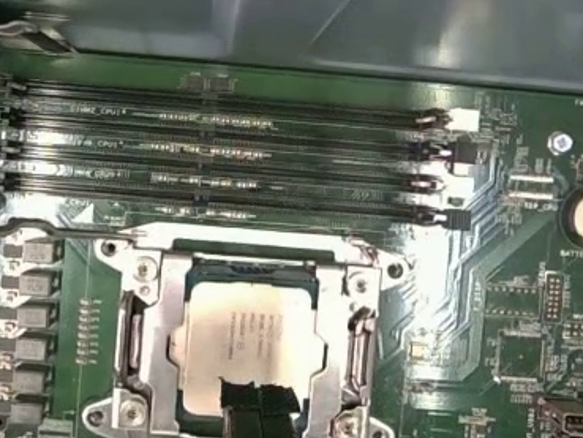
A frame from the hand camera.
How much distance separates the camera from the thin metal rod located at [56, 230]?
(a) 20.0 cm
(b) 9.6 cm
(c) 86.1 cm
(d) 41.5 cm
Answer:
a
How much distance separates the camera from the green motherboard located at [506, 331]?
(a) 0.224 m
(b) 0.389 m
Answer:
a
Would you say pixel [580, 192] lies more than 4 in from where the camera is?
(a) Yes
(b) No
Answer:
a
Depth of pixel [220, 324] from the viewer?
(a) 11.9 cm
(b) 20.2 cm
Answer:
b
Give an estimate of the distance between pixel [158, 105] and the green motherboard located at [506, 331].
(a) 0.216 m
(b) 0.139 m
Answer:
b
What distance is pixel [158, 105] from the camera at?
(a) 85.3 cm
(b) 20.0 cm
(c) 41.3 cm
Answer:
b
